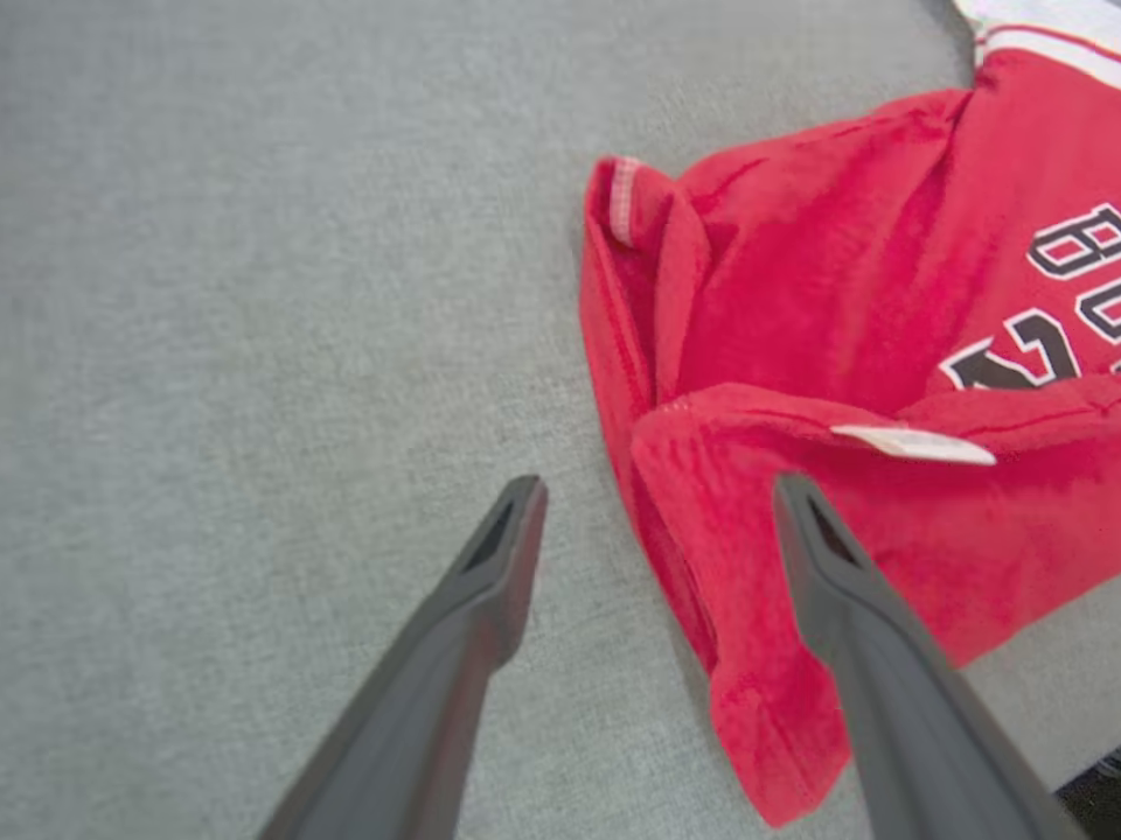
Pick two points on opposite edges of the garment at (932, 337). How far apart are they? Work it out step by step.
True size ≈ 19.6 cm
Opposite edges: (809, 131), (1084, 592)
Apparent size = √((1084 - 809)² + (592 - 131)²) = 537 px
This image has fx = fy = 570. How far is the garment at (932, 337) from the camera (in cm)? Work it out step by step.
Distance = focal length · true size / apparent size = 570 · 19.6 / 537 = 20.8 cm
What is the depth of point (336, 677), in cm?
14.6
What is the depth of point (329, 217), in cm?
17.7
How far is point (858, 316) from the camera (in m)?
0.197
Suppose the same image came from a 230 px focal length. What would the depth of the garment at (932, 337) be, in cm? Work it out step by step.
Distance = focal length · true size / apparent size = 230 · 19.6 / 537 = 8.4 cm
